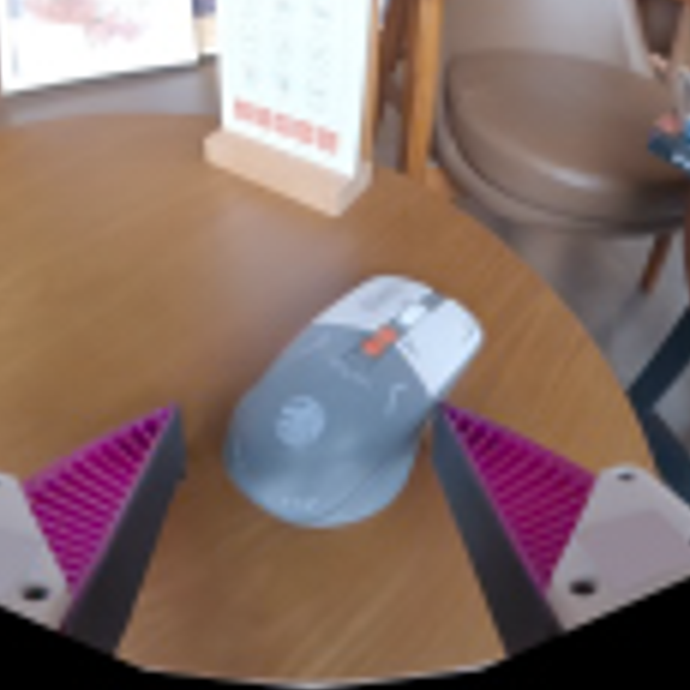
(1) Compute the depth of the spot at pixel (75, 141) in camera coordinates. (Unit: centimeters) Use a full sentence.
Solution: The spot at pixel (75, 141) is at a depth of 33.3 centimetres.
(2) how far the spot at pixel (243, 447) from the spot at pixel (441, 177)
(Unit: centimeters) Use a full sentence.
Solution: The Euclidean distance from the spot at pixel (243, 447) to the spot at pixel (441, 177) measures 61.2 centimetres.
(3) How far apart, point to point, are the spot at pixel (75, 141) and the spot at pixel (465, 75)? (Unit: centimeters) Use a full sentence.
Solution: The vector from the spot at pixel (75, 141) to the spot at pixel (465, 75) has a length of 56.4 centimetres.
(4) Next, the distance between the spot at pixel (117, 135) and the spot at pixel (615, 219). (Unit: centimeters) Use a full sentence.
Solution: The segment joining the spot at pixel (117, 135) and the spot at pixel (615, 219) has a length of 54.2 centimetres.
(5) Please verify whether the lens is less than 25 centimetres from the spot at pixel (615, 219). Return a boolean.
Solution: False
(6) When you look at this picture and think about how far things are from the camera, which would you say is nearer, the spot at pixel (465, 75) or the spot at pixel (117, 135)? Use a full sentence.
Solution: Depth-wise, of the spot at pixel (465, 75) and the spot at pixel (117, 135), the nearer is the spot at pixel (117, 135).
(7) Checking: how far is the spot at pixel (63, 507) from my camera right now? (Unit: centimeters) Use a full sentence.
Solution: In camera coordinates, the spot at pixel (63, 507) has a depth of 9.9 centimetres.
